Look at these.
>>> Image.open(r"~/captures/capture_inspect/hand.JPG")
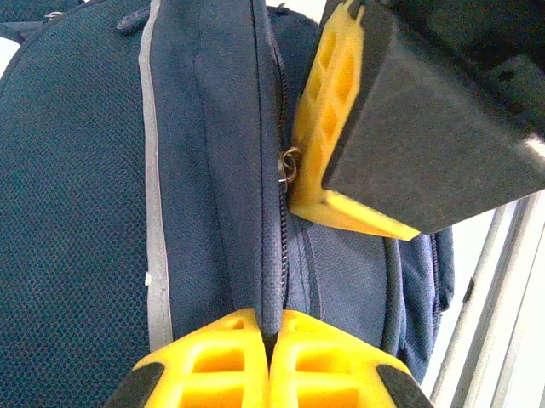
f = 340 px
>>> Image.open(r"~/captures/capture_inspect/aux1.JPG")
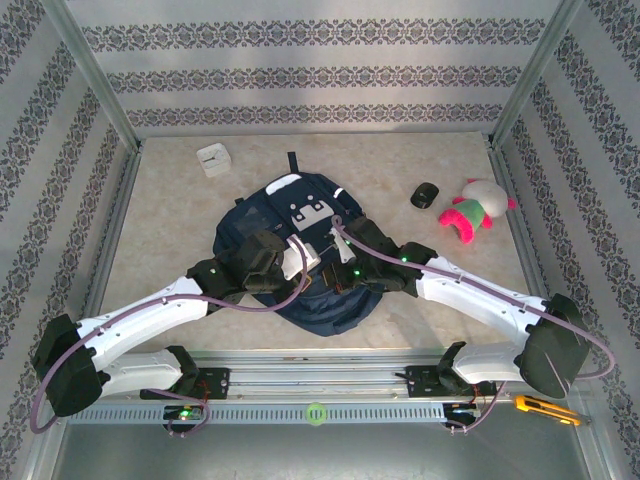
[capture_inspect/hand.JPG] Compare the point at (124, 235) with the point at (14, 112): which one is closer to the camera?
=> Pretty sure it's the point at (124, 235).
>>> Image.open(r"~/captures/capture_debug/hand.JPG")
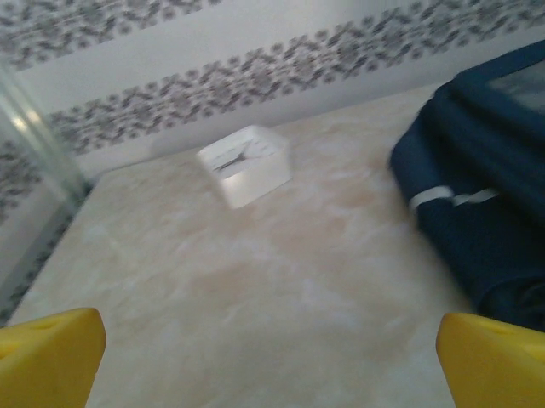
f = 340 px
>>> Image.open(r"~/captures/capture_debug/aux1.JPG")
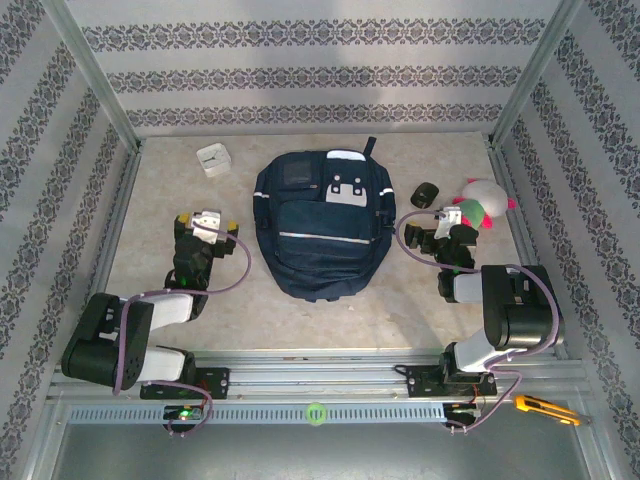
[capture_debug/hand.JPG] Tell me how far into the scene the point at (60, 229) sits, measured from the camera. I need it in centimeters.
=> The depth is 49.5 cm.
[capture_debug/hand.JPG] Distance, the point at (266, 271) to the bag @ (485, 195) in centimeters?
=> My estimate is 16.8 cm.
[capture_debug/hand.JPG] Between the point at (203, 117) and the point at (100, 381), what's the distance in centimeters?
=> 36.1 cm
